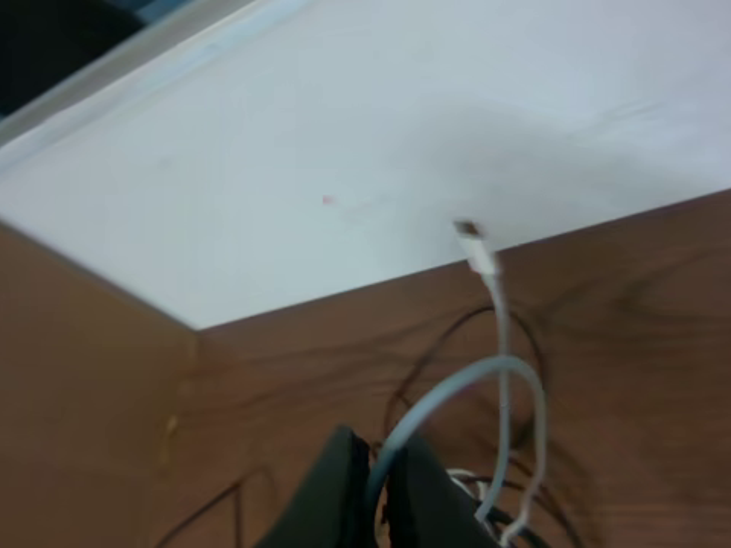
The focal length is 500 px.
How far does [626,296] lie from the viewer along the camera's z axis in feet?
1.603

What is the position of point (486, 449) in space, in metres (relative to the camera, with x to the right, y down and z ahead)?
(0.118, 0.172, 0.479)

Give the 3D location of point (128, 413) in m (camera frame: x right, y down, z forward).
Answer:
(-0.316, 0.186, 0.662)

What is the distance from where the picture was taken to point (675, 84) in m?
0.392

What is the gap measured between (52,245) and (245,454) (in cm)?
35.5

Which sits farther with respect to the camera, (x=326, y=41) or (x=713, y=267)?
(x=713, y=267)

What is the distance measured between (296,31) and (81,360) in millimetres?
488

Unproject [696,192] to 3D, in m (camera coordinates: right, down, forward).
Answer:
(0.338, -0.083, 0.494)

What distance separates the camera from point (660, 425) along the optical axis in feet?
1.374

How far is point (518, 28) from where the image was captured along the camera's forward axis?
362 millimetres

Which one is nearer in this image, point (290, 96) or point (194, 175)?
point (290, 96)

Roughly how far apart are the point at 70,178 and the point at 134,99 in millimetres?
149

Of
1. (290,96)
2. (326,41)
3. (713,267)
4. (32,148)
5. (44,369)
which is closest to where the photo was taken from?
(326,41)

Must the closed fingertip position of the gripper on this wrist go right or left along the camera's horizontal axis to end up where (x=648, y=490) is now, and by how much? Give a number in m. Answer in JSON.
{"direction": "right", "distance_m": 0.232}

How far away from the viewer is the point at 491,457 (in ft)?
1.552

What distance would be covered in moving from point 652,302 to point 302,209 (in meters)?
0.370

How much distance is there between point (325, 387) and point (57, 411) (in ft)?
1.031

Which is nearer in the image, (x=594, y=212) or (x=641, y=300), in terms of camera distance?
(x=641, y=300)

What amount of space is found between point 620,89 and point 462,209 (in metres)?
0.188

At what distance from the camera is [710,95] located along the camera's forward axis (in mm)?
398

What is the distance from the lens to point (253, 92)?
423mm

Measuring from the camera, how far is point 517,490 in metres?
0.447

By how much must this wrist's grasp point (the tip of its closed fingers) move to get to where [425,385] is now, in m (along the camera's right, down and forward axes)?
(0.066, 0.090, 0.450)

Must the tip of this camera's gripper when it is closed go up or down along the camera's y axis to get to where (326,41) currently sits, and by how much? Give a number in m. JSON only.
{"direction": "up", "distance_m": 0.213}

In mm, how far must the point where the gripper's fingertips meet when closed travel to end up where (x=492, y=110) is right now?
387

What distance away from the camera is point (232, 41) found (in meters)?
0.388

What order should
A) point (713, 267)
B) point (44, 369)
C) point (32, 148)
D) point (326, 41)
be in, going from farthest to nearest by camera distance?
point (44, 369) > point (32, 148) > point (713, 267) > point (326, 41)
